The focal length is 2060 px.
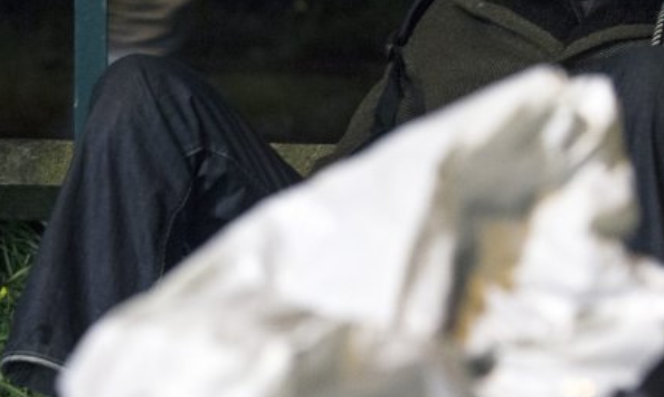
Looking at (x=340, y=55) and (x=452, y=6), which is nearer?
(x=452, y=6)

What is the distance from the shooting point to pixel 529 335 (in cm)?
159

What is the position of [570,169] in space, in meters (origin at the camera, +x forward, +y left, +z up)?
(1.62, -0.19, 0.02)

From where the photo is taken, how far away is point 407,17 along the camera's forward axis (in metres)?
3.38

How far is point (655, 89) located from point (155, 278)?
683 millimetres

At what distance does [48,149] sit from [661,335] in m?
2.34

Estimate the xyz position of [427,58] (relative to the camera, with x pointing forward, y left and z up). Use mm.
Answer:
(3286, -152, 224)

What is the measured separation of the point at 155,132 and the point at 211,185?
13cm

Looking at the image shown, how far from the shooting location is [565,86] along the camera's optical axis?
1.61 metres

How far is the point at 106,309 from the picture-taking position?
2.61m

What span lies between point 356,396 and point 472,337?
20 centimetres

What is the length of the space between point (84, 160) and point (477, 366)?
1.20m

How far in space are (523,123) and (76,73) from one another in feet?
6.32

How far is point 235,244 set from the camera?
58.8 inches

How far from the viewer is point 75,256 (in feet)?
8.69

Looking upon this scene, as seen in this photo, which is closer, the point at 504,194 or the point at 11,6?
the point at 504,194

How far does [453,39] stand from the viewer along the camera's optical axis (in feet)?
10.8

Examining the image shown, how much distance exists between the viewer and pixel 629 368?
1.61m

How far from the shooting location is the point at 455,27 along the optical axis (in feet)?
10.9

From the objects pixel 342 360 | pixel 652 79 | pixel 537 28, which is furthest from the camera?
pixel 537 28

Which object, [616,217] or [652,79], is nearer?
[616,217]

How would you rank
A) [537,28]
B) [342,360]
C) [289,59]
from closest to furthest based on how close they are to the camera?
1. [342,360]
2. [537,28]
3. [289,59]

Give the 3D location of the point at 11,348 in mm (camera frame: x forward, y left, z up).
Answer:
(2595, 405, -189)
